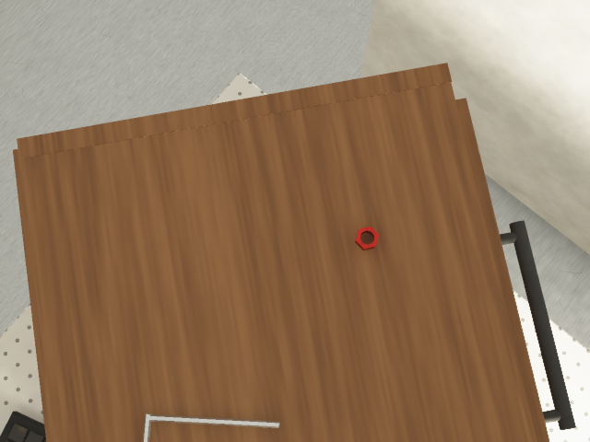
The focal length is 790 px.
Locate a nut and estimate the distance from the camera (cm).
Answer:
[371, 233], 48.5 cm

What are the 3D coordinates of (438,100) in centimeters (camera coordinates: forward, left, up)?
(50.8, -9.3, 7.8)

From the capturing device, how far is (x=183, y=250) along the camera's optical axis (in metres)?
0.488

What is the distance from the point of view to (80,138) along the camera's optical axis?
503 millimetres

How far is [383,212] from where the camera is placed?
1.616 ft

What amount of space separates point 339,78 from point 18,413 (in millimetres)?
983

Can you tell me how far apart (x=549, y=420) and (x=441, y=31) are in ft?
2.654

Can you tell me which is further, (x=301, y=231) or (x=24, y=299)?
(x=24, y=299)

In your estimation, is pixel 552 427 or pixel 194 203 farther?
pixel 552 427

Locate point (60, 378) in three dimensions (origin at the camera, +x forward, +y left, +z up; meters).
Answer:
(0.473, 0.141, -0.095)

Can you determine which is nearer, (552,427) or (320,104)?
(320,104)

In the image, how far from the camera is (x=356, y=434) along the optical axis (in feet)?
1.526

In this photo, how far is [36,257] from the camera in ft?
1.601

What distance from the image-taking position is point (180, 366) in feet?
1.554

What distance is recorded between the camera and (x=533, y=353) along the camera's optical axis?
86.9cm

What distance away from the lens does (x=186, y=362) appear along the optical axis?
47.4 cm

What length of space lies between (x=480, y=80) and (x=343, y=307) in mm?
865

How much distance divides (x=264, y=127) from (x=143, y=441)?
0.207 metres
